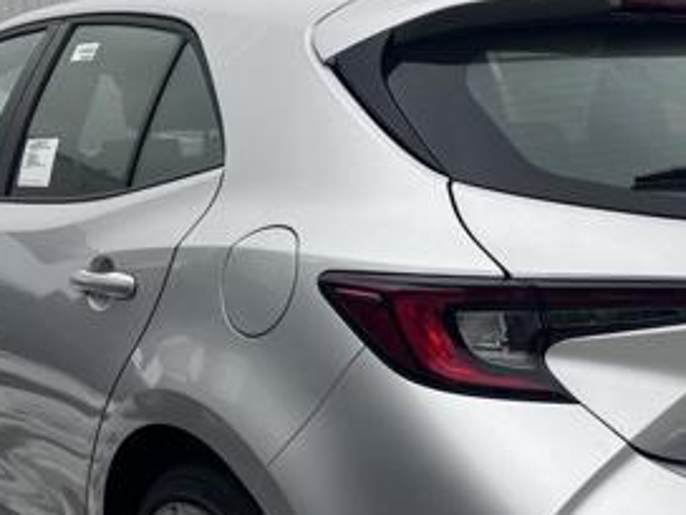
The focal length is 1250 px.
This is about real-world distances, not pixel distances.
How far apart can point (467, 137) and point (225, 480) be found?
0.73 meters

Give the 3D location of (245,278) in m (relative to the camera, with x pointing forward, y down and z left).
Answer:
(2.15, 0.04, 0.16)

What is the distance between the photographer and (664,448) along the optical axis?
6.02ft

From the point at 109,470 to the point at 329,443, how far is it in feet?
2.50

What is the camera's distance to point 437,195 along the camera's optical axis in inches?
77.7

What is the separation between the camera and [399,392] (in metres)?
1.84

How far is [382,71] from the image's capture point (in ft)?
7.20

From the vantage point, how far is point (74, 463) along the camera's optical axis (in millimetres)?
2648

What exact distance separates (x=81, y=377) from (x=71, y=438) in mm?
156

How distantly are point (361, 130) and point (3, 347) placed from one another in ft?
3.89

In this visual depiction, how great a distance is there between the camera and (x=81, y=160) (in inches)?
112

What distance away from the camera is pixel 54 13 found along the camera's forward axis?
128 inches

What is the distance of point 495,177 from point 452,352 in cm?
31

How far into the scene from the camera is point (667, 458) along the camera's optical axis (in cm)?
184

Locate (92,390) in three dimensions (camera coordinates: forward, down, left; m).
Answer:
(2.53, 0.27, 0.50)

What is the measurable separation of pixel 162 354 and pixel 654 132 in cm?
96

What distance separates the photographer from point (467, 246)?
74.5 inches

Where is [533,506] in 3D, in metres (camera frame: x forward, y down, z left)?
(1.73, 0.35, -0.27)
